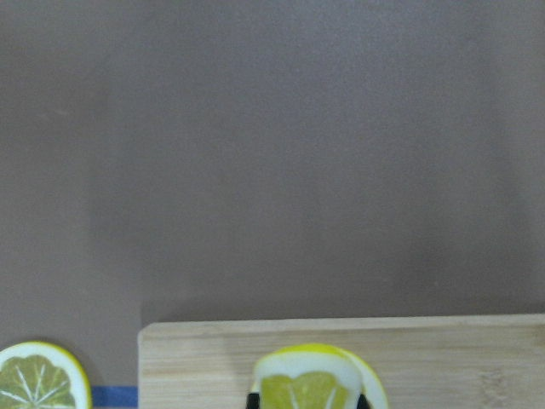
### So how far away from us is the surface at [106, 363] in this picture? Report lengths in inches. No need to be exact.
8in.

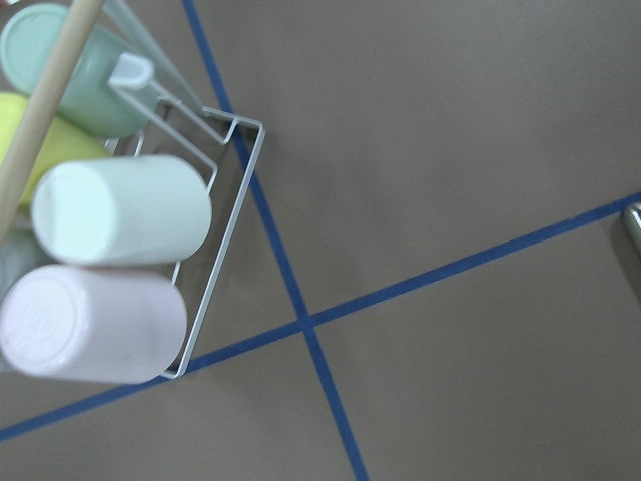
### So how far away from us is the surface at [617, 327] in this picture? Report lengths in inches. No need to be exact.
14in.

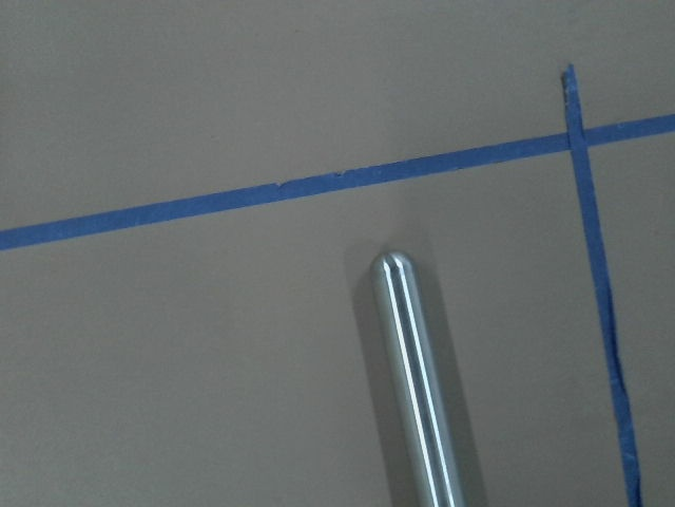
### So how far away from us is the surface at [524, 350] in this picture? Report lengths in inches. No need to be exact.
11in.

